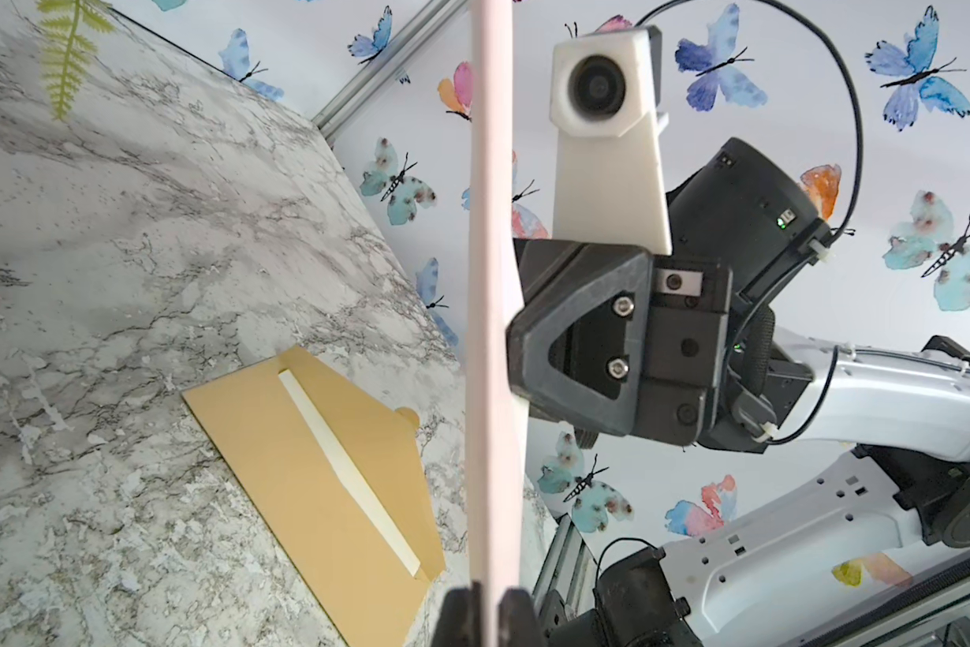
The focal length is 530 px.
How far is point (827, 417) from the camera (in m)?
0.315
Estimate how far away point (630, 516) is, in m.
0.798
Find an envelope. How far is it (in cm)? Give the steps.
Pixel: (318, 450)
Endpoints: (267, 359), (425, 595)
Size in the image = √((425 - 267)² + (595 - 359)²) = 284 px
Real size ≈ 22.1 cm
Distance = focal length × real size / size in the image = 530 × 22.1 / 284 = 41.2 cm
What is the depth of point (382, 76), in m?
0.864
